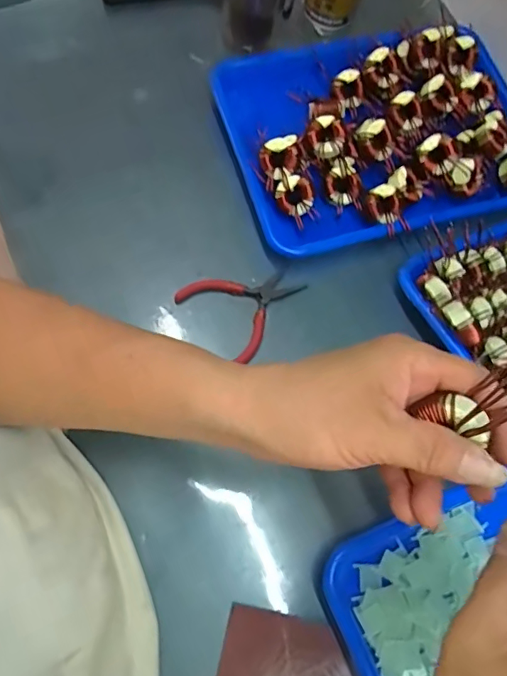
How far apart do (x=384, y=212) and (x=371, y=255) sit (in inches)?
1.78

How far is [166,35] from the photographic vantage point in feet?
2.009

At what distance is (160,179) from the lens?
0.595 meters

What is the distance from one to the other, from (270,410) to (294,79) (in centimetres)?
46.2

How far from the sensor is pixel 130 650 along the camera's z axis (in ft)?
1.128

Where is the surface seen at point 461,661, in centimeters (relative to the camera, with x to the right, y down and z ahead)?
(9.0, 14.0, 21.3)

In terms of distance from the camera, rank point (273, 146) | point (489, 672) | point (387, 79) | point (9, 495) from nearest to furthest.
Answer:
point (489, 672) → point (9, 495) → point (273, 146) → point (387, 79)

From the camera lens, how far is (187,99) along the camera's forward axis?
58.1cm

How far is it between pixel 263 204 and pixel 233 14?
276 mm

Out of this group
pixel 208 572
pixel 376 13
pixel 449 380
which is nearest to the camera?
pixel 449 380

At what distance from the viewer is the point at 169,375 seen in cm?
27.6

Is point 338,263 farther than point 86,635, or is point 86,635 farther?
point 338,263

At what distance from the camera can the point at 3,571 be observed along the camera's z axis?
29.6 centimetres

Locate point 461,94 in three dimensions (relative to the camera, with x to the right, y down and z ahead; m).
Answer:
(0.231, -0.270, 0.562)

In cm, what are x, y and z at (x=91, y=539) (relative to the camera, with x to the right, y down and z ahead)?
(-12.0, 15.0, 36.2)

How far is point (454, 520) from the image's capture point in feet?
1.357

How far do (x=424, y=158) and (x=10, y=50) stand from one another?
1.649 feet

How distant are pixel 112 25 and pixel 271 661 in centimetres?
71.2

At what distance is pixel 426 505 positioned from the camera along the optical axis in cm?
26.0

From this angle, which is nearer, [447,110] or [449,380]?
[449,380]

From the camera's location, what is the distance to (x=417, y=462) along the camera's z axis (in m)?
0.236

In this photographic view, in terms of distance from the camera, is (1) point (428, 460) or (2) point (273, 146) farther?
(2) point (273, 146)

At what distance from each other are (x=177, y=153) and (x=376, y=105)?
231 millimetres
